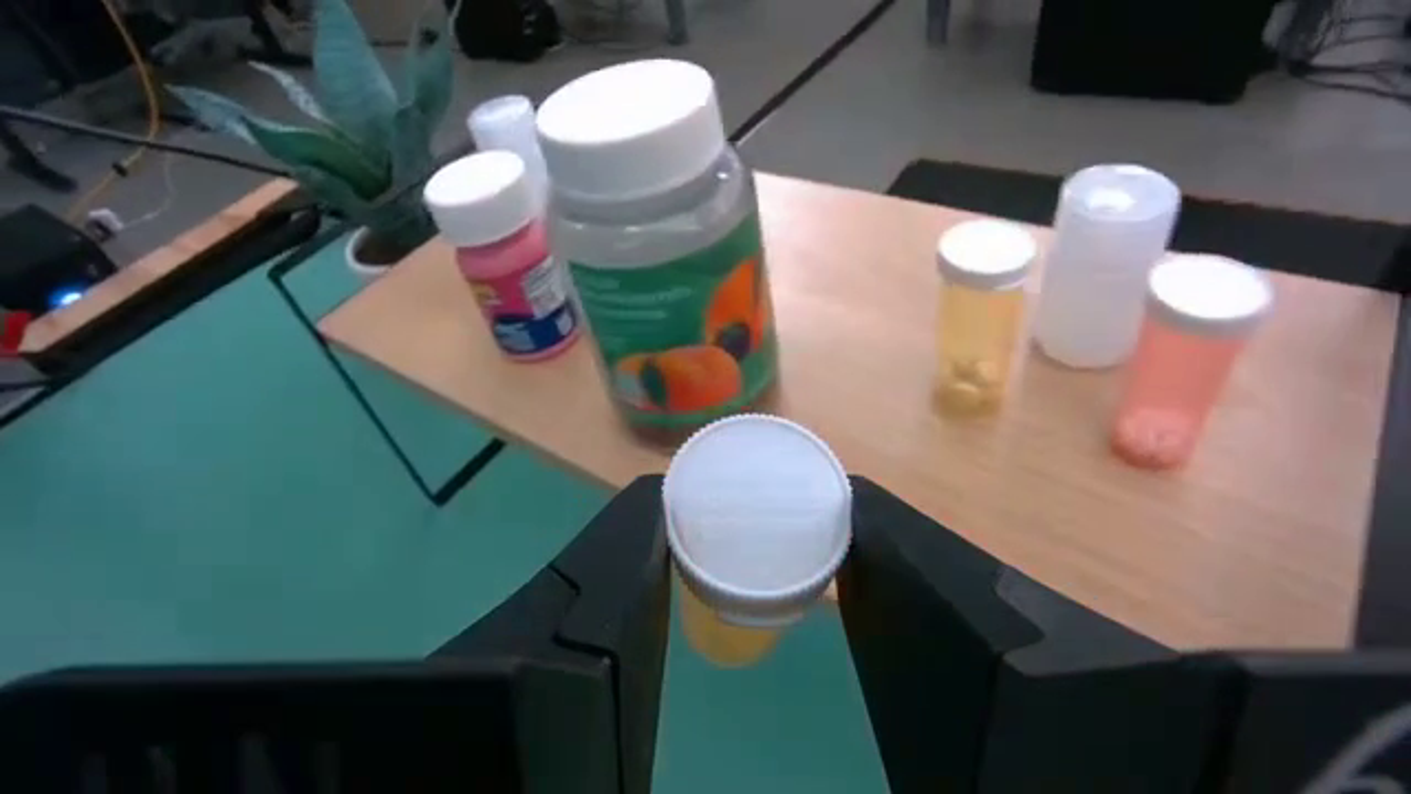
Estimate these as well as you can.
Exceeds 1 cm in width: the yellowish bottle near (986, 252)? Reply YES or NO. YES
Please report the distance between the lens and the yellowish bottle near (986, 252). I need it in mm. Roughly 201 mm from the viewpoint.
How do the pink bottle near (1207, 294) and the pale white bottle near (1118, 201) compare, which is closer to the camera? Should be the pink bottle.
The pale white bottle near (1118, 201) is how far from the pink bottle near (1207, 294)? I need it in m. Best guess: 0.050 m.
